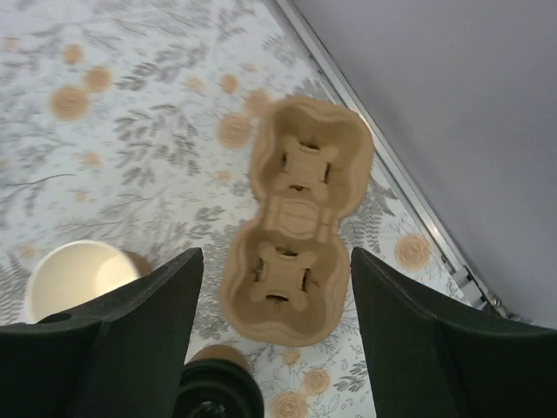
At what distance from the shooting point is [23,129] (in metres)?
0.363

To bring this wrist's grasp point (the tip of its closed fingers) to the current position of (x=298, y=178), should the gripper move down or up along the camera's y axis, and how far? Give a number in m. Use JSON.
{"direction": "up", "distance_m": 0.053}

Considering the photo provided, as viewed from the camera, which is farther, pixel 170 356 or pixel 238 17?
pixel 238 17

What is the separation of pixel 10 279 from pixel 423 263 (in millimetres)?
442

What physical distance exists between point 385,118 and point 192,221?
24.6 centimetres

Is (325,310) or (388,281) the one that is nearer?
(388,281)

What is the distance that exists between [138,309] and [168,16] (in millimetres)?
396

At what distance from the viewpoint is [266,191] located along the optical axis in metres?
0.300

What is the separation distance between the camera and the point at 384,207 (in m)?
0.382

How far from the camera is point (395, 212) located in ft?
1.255

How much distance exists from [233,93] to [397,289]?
33.4 cm

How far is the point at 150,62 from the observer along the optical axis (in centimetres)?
37.7

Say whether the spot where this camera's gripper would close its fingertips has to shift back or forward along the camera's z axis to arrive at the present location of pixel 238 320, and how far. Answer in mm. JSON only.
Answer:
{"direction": "forward", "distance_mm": 132}

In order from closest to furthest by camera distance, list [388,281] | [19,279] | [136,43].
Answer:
[388,281] → [19,279] → [136,43]

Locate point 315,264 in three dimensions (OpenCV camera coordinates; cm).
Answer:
(3.4, 4.8, 32.2)

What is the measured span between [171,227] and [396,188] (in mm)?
256

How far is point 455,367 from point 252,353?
329 mm

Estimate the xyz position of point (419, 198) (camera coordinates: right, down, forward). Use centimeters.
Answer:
(16.7, -1.6, 40.4)

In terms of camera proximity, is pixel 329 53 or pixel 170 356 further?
pixel 329 53

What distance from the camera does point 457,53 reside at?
0.854 ft

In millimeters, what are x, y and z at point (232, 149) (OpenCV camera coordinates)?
(-51, -70, 376)

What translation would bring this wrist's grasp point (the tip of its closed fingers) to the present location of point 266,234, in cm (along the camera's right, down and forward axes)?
(-0.9, 0.0, 15.8)

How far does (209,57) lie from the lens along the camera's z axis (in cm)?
38.2

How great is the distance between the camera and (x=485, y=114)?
0.271 meters

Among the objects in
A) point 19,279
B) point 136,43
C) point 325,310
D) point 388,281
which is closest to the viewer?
point 388,281

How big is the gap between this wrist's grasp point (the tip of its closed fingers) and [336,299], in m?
0.159

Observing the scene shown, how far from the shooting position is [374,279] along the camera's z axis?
113 millimetres
